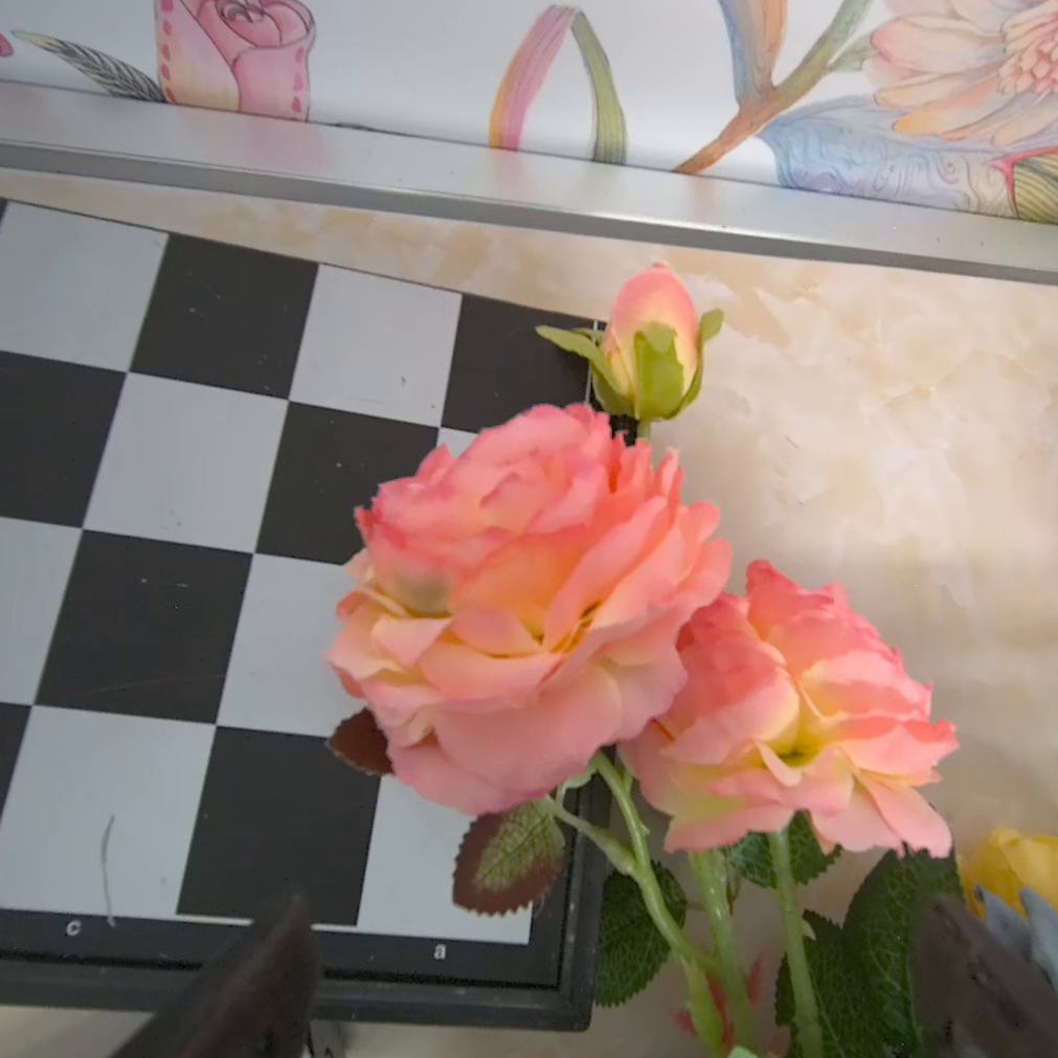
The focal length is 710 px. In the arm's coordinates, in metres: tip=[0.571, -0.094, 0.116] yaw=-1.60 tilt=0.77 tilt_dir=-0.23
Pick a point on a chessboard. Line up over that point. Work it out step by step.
Chessboard: at (10, 447)
Going straight down, the gripper lands at: (564, 870)
Error right in the image ≈ -0.125 m
Error up in the image ≈ 0.084 m
Image right, in the arm's axes = (cos(yaw), sin(yaw)) = (cos(-1.60), sin(-1.60)) = (-0.029, -1.000)
Image up, in the arm's axes = (-sin(yaw), cos(yaw)) = (1.000, -0.029)
Move = error right · image right + error up · image up = -0.125 · (-0.029, -1.000) + 0.084 · (1.000, -0.029) = (0.088, 0.123) m
Target = tip + move = (0.571, -0.094) + (0.088, 0.123) = (0.659, 0.029) m
Length of the move = √(0.088² + 0.123²) = 0.151 m
Lined up before the move (within 0.02 m)? 0.151 ≥ 0.02, so no
